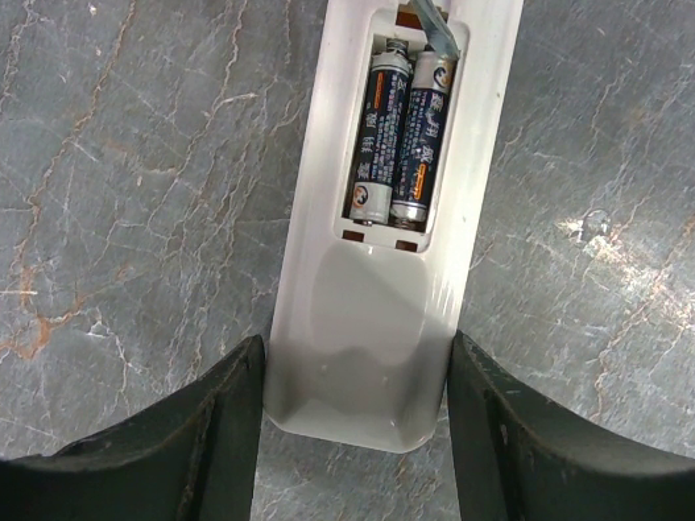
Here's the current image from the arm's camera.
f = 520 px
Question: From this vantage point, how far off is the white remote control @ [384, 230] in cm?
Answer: About 13.1 cm

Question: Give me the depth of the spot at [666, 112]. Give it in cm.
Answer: About 13.8 cm

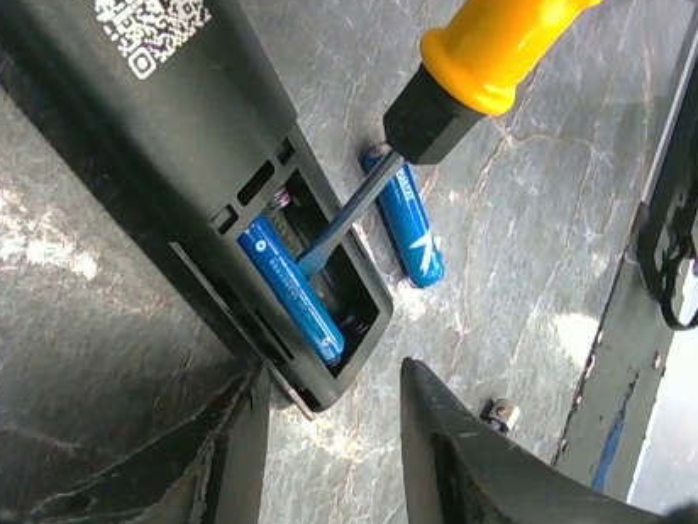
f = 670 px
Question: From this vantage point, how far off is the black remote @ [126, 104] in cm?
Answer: About 10.4 cm

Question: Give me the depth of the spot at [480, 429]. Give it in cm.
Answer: About 10.3 cm

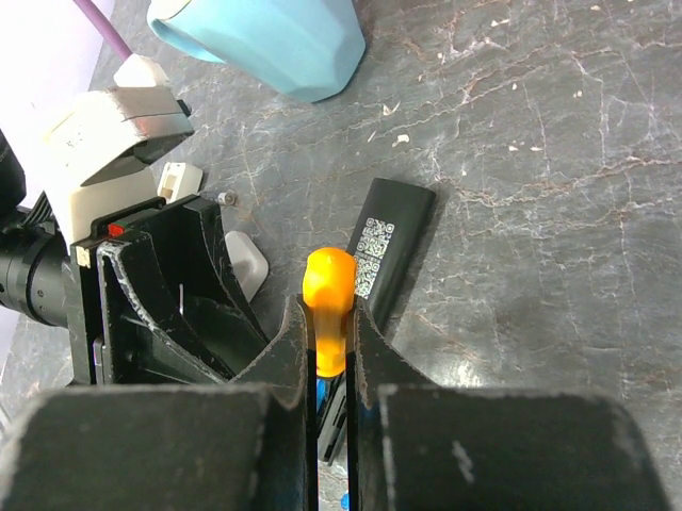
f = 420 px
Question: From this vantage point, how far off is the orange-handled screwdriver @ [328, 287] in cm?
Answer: About 11.6 cm

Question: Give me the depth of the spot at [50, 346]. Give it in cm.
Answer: About 50.1 cm

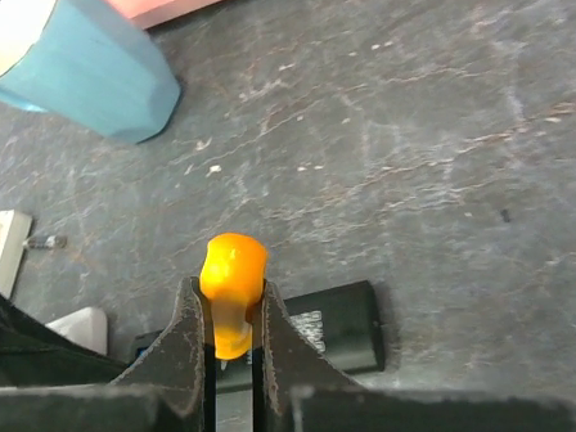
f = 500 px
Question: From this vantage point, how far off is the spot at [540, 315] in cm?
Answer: About 19.5 cm

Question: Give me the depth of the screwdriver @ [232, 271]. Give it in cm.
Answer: About 11.5 cm

